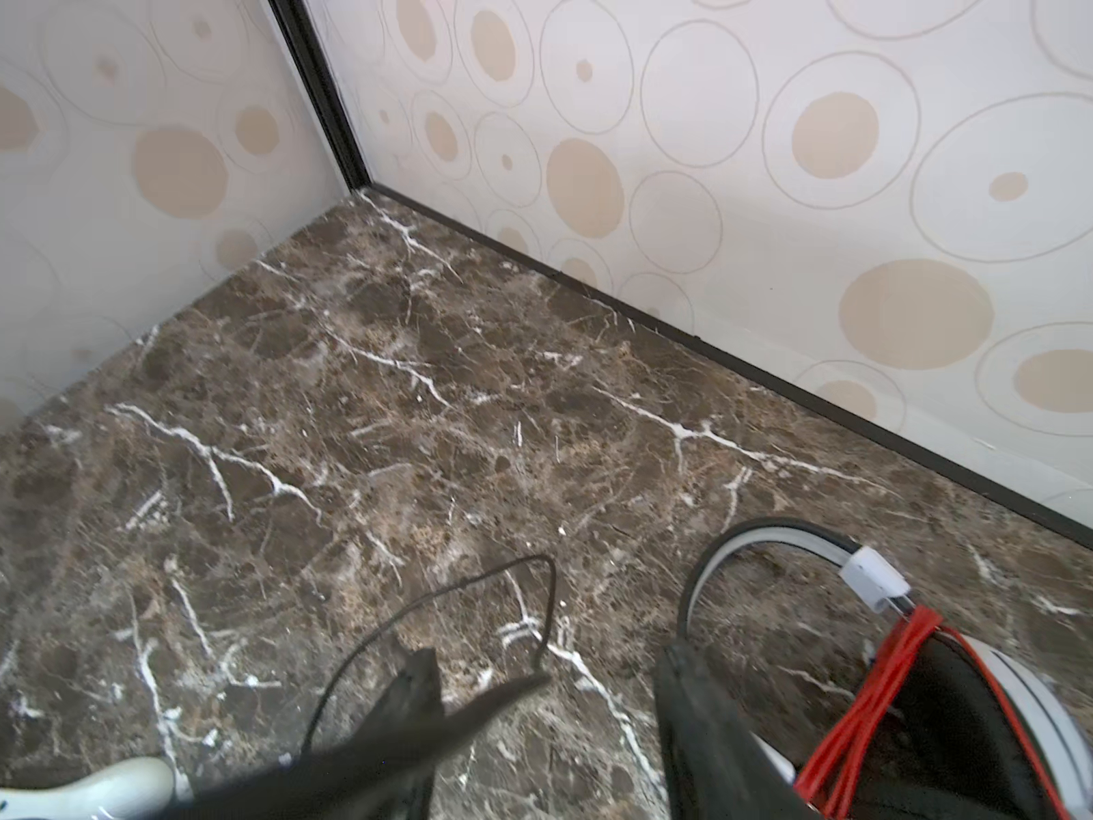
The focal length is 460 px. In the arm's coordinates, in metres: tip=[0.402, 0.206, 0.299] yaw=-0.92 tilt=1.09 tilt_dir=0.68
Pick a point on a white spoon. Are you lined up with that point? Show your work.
White spoon: at (130, 790)
Where the gripper would land, going straight down: (564, 728)
Offset right in the image ~ -0.297 m
Offset up in the image ~ -0.032 m
Image right, in the arm's axes = (cos(yaw), sin(yaw)) = (cos(-0.92), sin(-0.92)) = (0.606, -0.796)
Image up, in the arm's axes = (-sin(yaw), cos(yaw)) = (0.796, 0.606)
Move = offset right * image right + offset up * image up = -0.297 * (0.606, -0.796) + (-0.032) * (0.796, 0.606) = (-0.205, 0.217) m
New position = tip + move = (0.402, 0.206) + (-0.205, 0.217) = (0.197, 0.423) m
Length of the move = sqrt((-0.205)**2 + 0.217**2) = 0.299 m
Lined up (within 0.02 m)? 0.299 >= 0.02, so no
